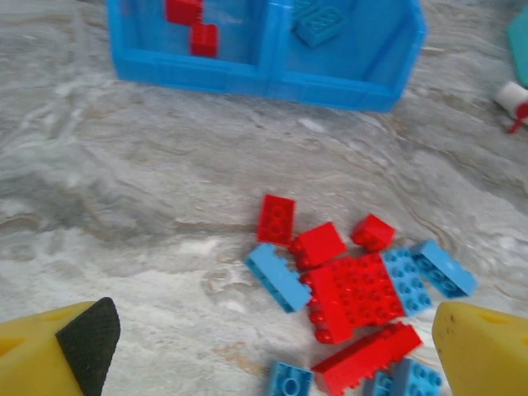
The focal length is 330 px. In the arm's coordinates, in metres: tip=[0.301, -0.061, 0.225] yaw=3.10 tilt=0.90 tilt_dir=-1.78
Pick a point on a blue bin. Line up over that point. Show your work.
Blue bin: at (358, 70)
Spot straight below the gripper: (223, 338)
Gap right in the image ≈ 0.159 m
Gap up in the image ≈ 0.331 m
Image right, in the arm's axes = (cos(yaw), sin(yaw)) = (cos(3.10), sin(3.10)) = (-0.999, 0.042)
Image up, in the arm's axes = (-sin(yaw), cos(yaw)) = (-0.042, -0.999)
Move = gap right × image right + gap up × image up = 0.159 × (-0.999, 0.042) + 0.331 × (-0.042, -0.999) = (-0.173, -0.324) m
Target = tip + move = (0.301, -0.061) + (-0.173, -0.324) = (0.128, -0.385) m
Length of the move = √((-0.173)² + (-0.324)²) = 0.367 m
Lined up to begin with (within 0.02 m)? 0.367 ≥ 0.02, so no
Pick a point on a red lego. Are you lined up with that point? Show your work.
Red lego: at (277, 212)
Spot straight below the gripper: (223, 338)
Gap right in the image ≈ 0.044 m
Gap up in the image ≈ 0.112 m
Image right, in the arm's axes = (cos(yaw), sin(yaw)) = (cos(3.10), sin(3.10)) = (-0.999, 0.042)
Image up, in the arm's axes = (-sin(yaw), cos(yaw)) = (-0.042, -0.999)
Move = gap right × image right + gap up × image up = 0.044 × (-0.999, 0.042) + 0.112 × (-0.042, -0.999) = (-0.049, -0.110) m
Target = tip + move = (0.301, -0.061) + (-0.049, -0.110) = (0.252, -0.171) m
Length of the move = √((-0.049)² + (-0.110)²) = 0.120 m
Lined up (within 0.02 m)? 0.120 ≥ 0.02, so no
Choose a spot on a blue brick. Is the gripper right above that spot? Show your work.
Blue brick: at (292, 294)
Spot straight below the gripper: (223, 338)
Gap right in the image ≈ 0.055 m
Gap up in the image ≈ 0.034 m
Image right, in the arm's axes = (cos(yaw), sin(yaw)) = (cos(3.10), sin(3.10)) = (-0.999, 0.042)
Image up, in the arm's axes = (-sin(yaw), cos(yaw)) = (-0.042, -0.999)
Move = gap right × image right + gap up × image up = 0.055 × (-0.999, 0.042) + 0.034 × (-0.042, -0.999) = (-0.056, -0.032) m
Target = tip + move = (0.301, -0.061) + (-0.056, -0.032) = (0.245, -0.093) m
Length of the move = √((-0.056)² + (-0.032)²) = 0.064 m
Lined up (within 0.02 m)? 0.064 ≥ 0.02, so no
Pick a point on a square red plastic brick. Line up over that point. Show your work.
Square red plastic brick: at (204, 35)
Spot straight below the gripper: (223, 338)
Gap right in the image ≈ -0.044 m
Gap up in the image ≈ 0.323 m
Image right, in the arm's axes = (cos(yaw), sin(yaw)) = (cos(3.10), sin(3.10)) = (-0.999, 0.042)
Image up, in the arm's axes = (-sin(yaw), cos(yaw)) = (-0.042, -0.999)
Move = gap right × image right + gap up × image up = -0.044 × (-0.999, 0.042) + 0.323 × (-0.042, -0.999) = (0.030, -0.325) m
Target = tip + move = (0.301, -0.061) + (0.030, -0.325) = (0.331, -0.386) m
Length of the move = √(0.030² + (-0.325)²) = 0.326 m
Lined up to begin with (within 0.02 m)? 0.326 ≥ 0.02, so no
